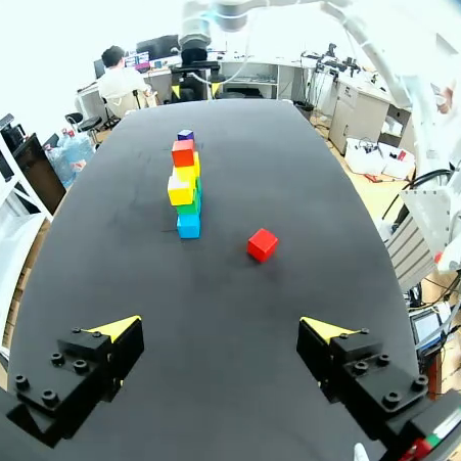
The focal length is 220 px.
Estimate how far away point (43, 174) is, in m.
1.33
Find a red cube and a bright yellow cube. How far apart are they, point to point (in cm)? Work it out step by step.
Red cube: pixel (263, 242), depth ≈ 29.3 cm
Bright yellow cube: pixel (181, 191), depth ≈ 28.1 cm
Gap across the image ≈ 13.1 cm
Depth gap = 29.3 - 28.1 = 1.2 cm
Distance = √(gap across the image² + depth gap²) = √(13.1² + 1.2²) = 13.2 cm
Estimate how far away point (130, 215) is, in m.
0.38
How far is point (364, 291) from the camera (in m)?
0.26
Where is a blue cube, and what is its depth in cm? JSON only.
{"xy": [187, 222], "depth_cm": 31.8}
